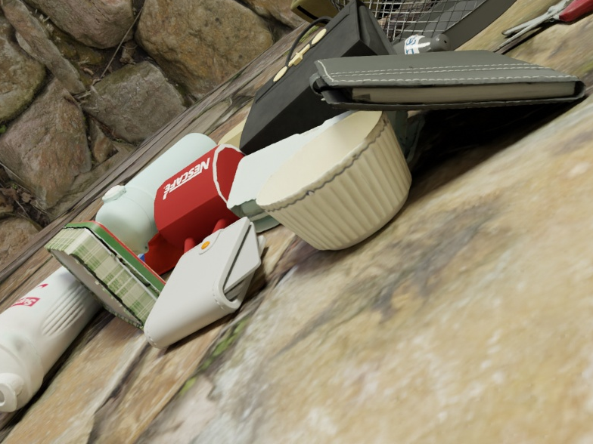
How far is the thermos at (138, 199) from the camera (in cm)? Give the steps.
Opposite edges: (197, 132), (124, 244)
True size parallel to the image plane ≈ 15.9 cm
Size in pixels = √((197 − 124)² + (244 − 132)²) = 134 px
Focal length ≈ 690 px
Distance from the camera = focal length × true size / size in pixels = 690 × 15.9 / 134 = 81.9 cm
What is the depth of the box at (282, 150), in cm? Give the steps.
Opposite edges: (219, 142), (424, 123)
True size parallel to the image plane ≈ 18.6 cm
Size in pixels = √((424 − 219)² + (142 − 123)²) = 206 px
Distance from the camera = focal length × true size / size in pixels = 690 × 18.6 / 206 = 62.3 cm
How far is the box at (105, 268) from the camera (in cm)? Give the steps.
Opposite edges: (62, 228), (151, 310)
True size parallel to the image plane ≈ 12.9 cm
Size in pixels = √((151 − 62)² + (310 − 228)²) = 121 px
Distance from the camera = focal length × true size / size in pixels = 690 × 12.9 / 121 = 73.6 cm
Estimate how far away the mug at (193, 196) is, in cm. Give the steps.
Opposite edges: (154, 217), (244, 156)
True size parallel to the image plane ≈ 11.6 cm
Size in pixels = √((244 − 154)² + (217 − 156)²) = 109 px
Distance from the camera = focal length × true size / size in pixels = 690 × 11.6 / 109 = 73.4 cm
